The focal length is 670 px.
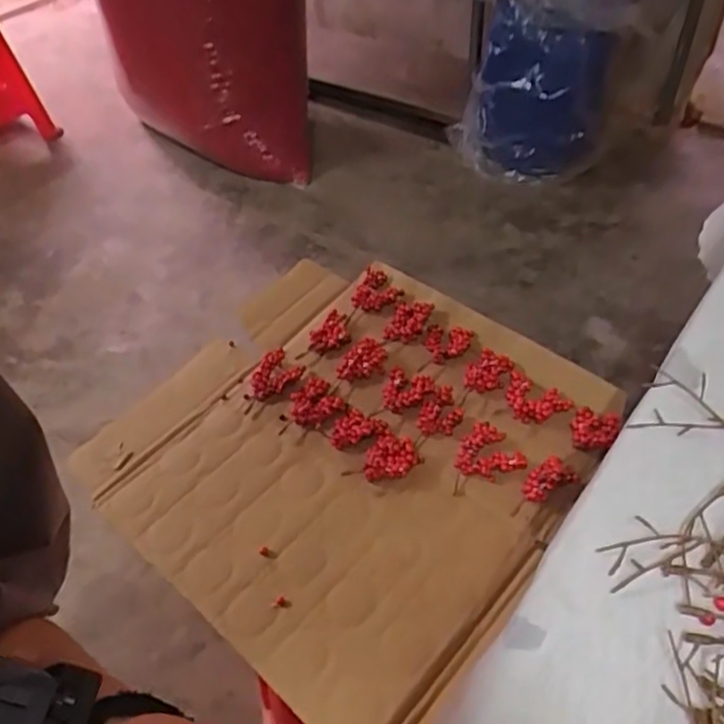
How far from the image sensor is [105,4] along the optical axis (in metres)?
2.005

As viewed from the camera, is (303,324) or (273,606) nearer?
(273,606)

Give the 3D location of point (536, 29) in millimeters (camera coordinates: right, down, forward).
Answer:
(410, -781, 1565)

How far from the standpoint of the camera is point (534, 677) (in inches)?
12.55

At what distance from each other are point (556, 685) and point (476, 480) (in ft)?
1.305

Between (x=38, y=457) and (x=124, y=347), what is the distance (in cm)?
138.5

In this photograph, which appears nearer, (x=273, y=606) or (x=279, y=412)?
(x=273, y=606)

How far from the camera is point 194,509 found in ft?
2.344

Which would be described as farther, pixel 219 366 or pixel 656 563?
pixel 219 366

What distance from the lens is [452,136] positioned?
1.993 m

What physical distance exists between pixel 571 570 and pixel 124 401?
1.210 m

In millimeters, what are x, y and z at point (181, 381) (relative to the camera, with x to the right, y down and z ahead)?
(-233, 25, 859)

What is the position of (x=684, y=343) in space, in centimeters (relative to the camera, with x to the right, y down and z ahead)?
(22.3, -1.3, 46.2)

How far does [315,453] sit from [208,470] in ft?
0.403

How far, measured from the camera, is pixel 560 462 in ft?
2.295

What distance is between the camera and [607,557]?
355 millimetres

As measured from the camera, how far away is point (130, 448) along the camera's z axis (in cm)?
78.6

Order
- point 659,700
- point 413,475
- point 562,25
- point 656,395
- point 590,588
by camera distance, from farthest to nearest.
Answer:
point 562,25
point 413,475
point 656,395
point 590,588
point 659,700

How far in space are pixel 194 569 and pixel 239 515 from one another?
0.229 feet

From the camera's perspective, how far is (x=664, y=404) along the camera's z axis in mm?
416

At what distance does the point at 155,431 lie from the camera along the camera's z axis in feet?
2.629

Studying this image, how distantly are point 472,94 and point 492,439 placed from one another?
133.6 centimetres

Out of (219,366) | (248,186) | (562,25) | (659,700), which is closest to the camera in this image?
(659,700)
